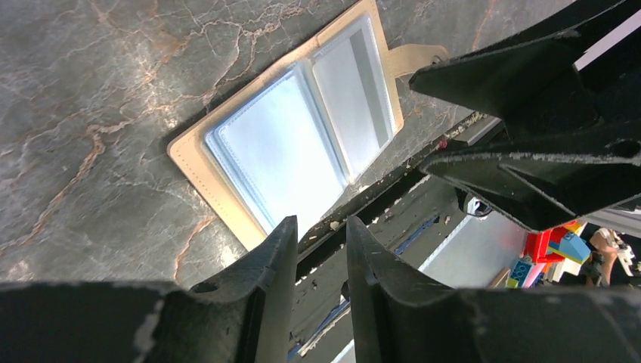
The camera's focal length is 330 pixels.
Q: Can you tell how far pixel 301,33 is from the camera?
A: 0.181m
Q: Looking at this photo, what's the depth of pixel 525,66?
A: 0.184m
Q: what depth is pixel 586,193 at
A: 0.161m
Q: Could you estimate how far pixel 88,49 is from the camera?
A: 0.119m
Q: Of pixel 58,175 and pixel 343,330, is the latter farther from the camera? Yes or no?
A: yes
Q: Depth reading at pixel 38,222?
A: 0.123m
